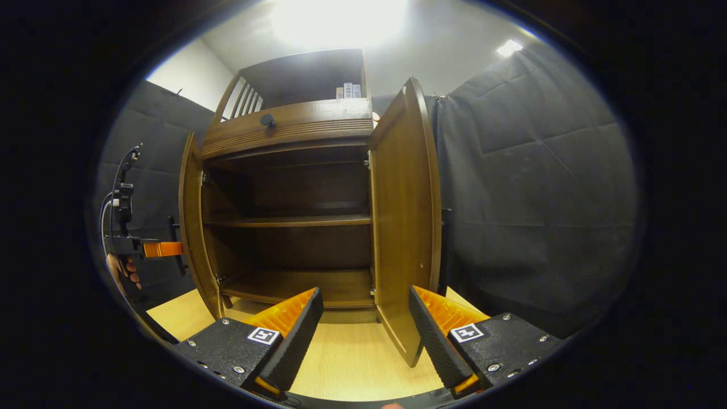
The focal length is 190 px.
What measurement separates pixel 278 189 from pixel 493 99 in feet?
3.849

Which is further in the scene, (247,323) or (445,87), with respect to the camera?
(445,87)

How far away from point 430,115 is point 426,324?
158.4 cm

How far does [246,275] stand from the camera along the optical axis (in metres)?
0.541

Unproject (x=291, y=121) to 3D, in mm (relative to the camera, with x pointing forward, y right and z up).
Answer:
(421, -204, 274)

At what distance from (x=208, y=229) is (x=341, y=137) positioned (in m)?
0.492

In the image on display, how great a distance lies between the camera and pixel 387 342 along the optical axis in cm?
35.2

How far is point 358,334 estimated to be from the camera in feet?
1.307

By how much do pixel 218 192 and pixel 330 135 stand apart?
1.356 feet

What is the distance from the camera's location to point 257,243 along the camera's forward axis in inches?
26.96

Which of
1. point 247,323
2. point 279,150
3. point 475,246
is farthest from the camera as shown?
point 475,246

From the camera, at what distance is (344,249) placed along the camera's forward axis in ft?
2.405

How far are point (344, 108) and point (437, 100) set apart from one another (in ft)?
4.224

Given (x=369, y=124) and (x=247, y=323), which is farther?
(x=369, y=124)

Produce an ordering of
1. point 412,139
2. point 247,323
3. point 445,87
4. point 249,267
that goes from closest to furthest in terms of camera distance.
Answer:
point 247,323
point 412,139
point 249,267
point 445,87

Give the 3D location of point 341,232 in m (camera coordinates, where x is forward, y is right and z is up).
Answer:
(0.729, -0.094, -0.109)

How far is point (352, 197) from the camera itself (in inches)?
27.93

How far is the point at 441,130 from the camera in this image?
1181mm

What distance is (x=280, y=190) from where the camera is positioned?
674mm

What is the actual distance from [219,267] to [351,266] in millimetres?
524

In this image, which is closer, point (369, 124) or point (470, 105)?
point (369, 124)

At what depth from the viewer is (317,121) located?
17.09 inches

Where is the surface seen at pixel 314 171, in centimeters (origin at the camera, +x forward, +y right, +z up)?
(68.8, -20.0, 16.6)
